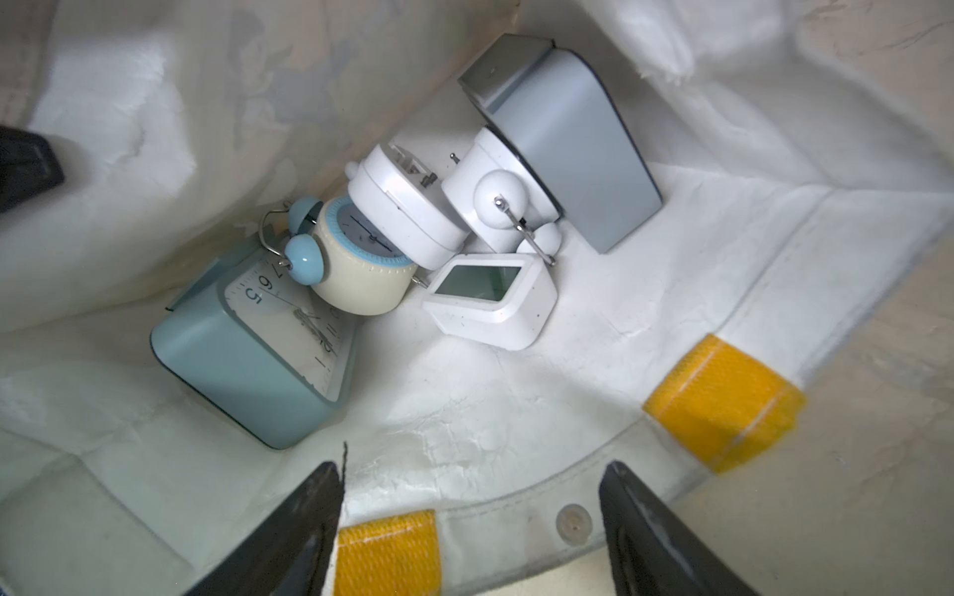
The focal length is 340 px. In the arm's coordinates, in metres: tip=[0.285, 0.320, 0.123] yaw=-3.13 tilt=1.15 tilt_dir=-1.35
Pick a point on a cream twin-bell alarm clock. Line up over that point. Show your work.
Cream twin-bell alarm clock: pixel (357, 274)
Going straight down, the gripper lands at: (533, 510)
Offset right in the image ≈ -0.105 m
Offset up in the image ≈ 0.134 m
Image right, in the arm's axes = (cos(yaw), sin(yaw)) = (cos(-3.13), sin(-3.13)) = (-1.000, -0.012)
Image up, in the arm's axes = (-sin(yaw), cos(yaw)) = (0.012, -1.000)
Move = offset right · image right + offset up · image up = -0.105 · (-1.000, -0.012) + 0.134 · (0.012, -1.000) = (0.107, -0.133) m
New position = tip + move = (0.285, 0.320) + (0.107, -0.133) = (0.392, 0.187) m
Distance to move = √(0.107² + (-0.133)²) = 0.171 m
Lined up before the move (within 0.02 m)? 0.171 ≥ 0.02, so no
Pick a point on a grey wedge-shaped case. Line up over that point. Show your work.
Grey wedge-shaped case: pixel (569, 154)
Going straight down, the gripper lands at: (533, 510)
Offset right in the image ≈ 0.047 m
Offset up in the image ≈ 0.128 m
Image right, in the arm's axes = (cos(yaw), sin(yaw)) = (cos(-3.13), sin(-3.13)) = (-1.000, -0.012)
Image up, in the arm's axes = (-sin(yaw), cos(yaw)) = (0.012, -1.000)
Move = offset right · image right + offset up · image up = 0.047 · (-1.000, -0.012) + 0.128 · (0.012, -1.000) = (-0.045, -0.129) m
New position = tip + move = (0.285, 0.320) + (-0.045, -0.129) = (0.240, 0.191) m
Distance to move = √((-0.045)² + (-0.129)²) = 0.137 m
Lined up before the move (within 0.02 m)? 0.137 ≥ 0.02, so no
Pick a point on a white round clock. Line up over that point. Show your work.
White round clock: pixel (408, 205)
Going straight down, the gripper lands at: (533, 510)
Offset right in the image ≈ -0.056 m
Offset up in the image ≈ 0.161 m
Image right, in the arm's axes = (cos(yaw), sin(yaw)) = (cos(-3.13), sin(-3.13)) = (-1.000, -0.012)
Image up, in the arm's axes = (-sin(yaw), cos(yaw)) = (0.012, -1.000)
Move = offset right · image right + offset up · image up = -0.056 · (-1.000, -0.012) + 0.161 · (0.012, -1.000) = (0.058, -0.160) m
New position = tip + move = (0.285, 0.320) + (0.058, -0.160) = (0.343, 0.160) m
Distance to move = √(0.058² + (-0.160)²) = 0.170 m
Lined up before the move (within 0.02 m)? 0.170 ≥ 0.02, so no
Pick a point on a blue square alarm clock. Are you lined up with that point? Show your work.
Blue square alarm clock: pixel (246, 356)
Going straight down, the gripper lands at: (533, 510)
Offset right in the image ≈ -0.128 m
Offset up in the image ≈ 0.062 m
Image right, in the arm's axes = (cos(yaw), sin(yaw)) = (cos(-3.13), sin(-3.13)) = (-1.000, -0.012)
Image up, in the arm's axes = (-sin(yaw), cos(yaw)) = (0.012, -1.000)
Move = offset right · image right + offset up · image up = -0.128 · (-1.000, -0.012) + 0.062 · (0.012, -1.000) = (0.129, -0.060) m
New position = tip + move = (0.285, 0.320) + (0.129, -0.060) = (0.414, 0.260) m
Distance to move = √(0.129² + (-0.060)²) = 0.142 m
Lined up (within 0.02 m)? 0.142 ≥ 0.02, so no
